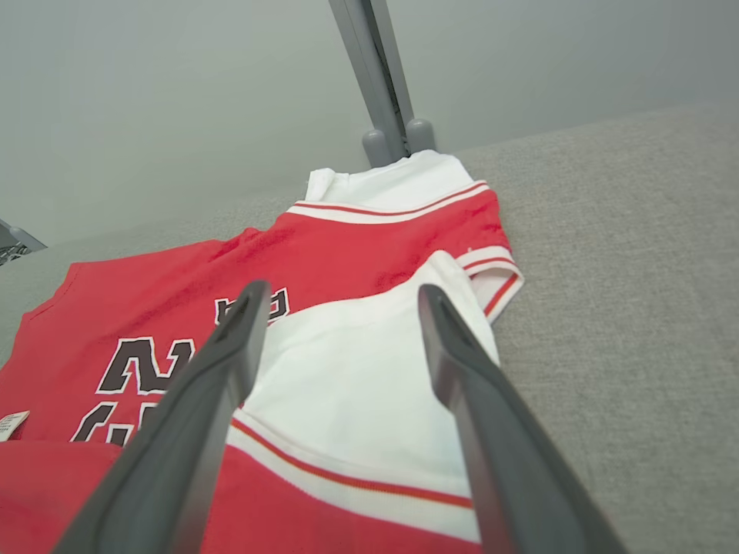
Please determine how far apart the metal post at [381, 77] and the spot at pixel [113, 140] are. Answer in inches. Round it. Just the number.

19

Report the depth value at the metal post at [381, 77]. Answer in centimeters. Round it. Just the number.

52

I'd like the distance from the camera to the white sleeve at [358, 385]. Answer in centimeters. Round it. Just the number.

18

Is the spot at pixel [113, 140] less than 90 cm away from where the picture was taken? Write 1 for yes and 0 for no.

1

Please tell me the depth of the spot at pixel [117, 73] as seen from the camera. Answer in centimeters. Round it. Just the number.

53

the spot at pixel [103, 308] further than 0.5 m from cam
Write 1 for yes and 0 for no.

0

